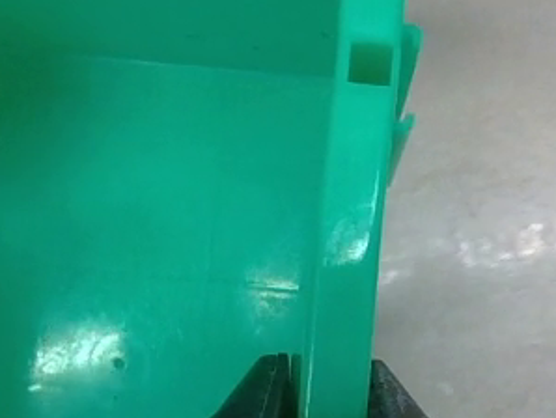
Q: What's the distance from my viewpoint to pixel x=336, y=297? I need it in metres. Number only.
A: 0.119
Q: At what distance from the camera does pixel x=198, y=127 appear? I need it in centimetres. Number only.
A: 19.5
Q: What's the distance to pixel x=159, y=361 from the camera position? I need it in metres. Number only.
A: 0.185
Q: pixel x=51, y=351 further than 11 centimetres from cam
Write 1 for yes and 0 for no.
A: 1
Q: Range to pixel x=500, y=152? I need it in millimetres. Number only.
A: 194
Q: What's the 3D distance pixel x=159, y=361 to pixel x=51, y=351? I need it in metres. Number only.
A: 0.028
